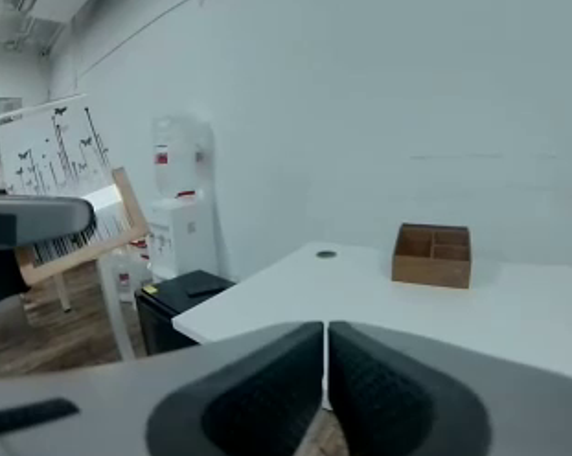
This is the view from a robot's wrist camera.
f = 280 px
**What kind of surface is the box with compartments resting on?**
It is resting on a white table or desk.

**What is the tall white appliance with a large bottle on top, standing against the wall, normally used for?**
Dispensing drinking water

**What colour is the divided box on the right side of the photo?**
Brown

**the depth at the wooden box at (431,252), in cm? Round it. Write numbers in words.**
Sixty-three centimetres

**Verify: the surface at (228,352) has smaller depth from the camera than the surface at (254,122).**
Yes

